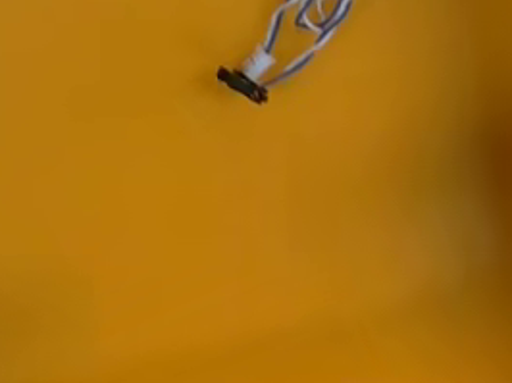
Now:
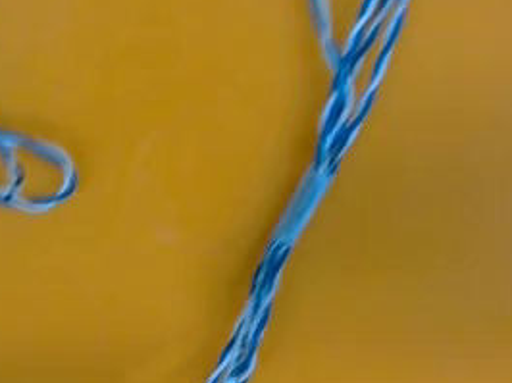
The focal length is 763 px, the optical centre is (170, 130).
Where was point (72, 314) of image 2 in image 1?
out of view
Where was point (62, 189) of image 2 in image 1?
out of view
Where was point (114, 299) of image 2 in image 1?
out of view
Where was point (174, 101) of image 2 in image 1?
out of view
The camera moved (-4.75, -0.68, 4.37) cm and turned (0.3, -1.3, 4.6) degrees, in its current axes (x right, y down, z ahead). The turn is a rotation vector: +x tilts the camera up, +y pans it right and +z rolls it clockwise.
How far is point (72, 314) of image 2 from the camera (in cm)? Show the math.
Same point in image 1: out of view, so can't triangulate
Estimated depth ≈ 17.6 cm
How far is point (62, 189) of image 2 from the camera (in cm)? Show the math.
Same point in image 1: out of view, so can't triangulate
Estimated depth ≈ 16.5 cm
